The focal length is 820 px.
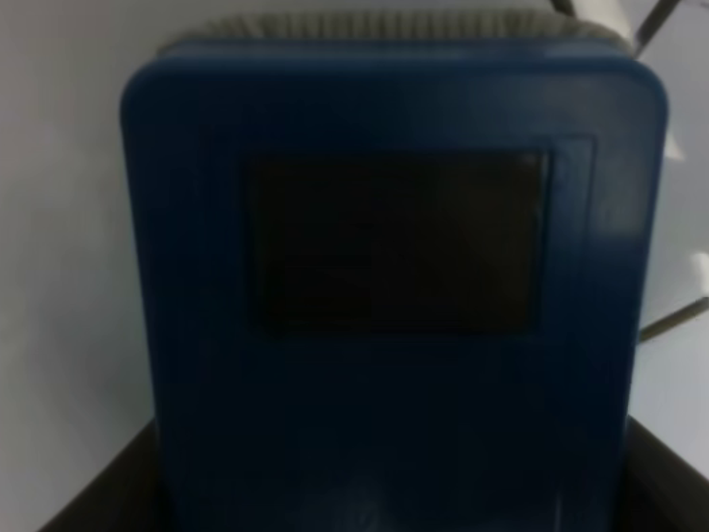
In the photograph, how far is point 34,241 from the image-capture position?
0.12 m

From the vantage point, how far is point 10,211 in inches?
4.72

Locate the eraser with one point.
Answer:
(393, 316)

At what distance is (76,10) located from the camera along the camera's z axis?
109mm

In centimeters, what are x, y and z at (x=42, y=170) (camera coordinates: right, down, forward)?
(-4.4, -1.3, 11.7)

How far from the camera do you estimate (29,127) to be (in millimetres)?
115

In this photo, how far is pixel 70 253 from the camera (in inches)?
4.80

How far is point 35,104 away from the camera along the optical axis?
0.11m

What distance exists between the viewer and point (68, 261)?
0.12m

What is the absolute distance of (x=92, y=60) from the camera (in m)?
0.11
